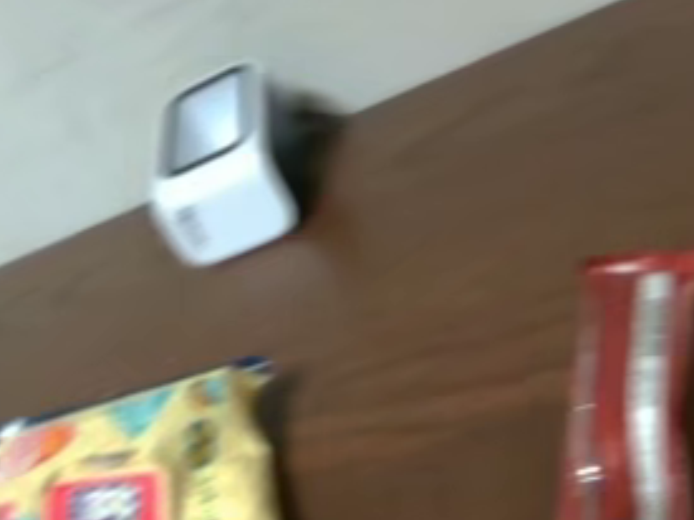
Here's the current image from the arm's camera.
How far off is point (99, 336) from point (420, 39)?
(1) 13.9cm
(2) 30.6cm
(2) 30.6cm

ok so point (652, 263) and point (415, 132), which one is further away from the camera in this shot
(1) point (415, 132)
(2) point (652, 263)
(1) point (415, 132)

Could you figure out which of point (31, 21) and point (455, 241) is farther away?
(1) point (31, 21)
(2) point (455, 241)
(1) point (31, 21)

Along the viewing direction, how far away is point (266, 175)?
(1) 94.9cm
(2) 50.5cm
(2) 50.5cm

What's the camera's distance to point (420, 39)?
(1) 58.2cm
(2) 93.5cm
(1) 58.2cm

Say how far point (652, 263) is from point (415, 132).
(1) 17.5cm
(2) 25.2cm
(2) 25.2cm

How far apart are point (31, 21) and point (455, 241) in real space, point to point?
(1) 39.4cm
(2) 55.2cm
(1) 39.4cm

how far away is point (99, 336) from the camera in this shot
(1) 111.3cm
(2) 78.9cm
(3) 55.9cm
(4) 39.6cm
(3) 55.9cm

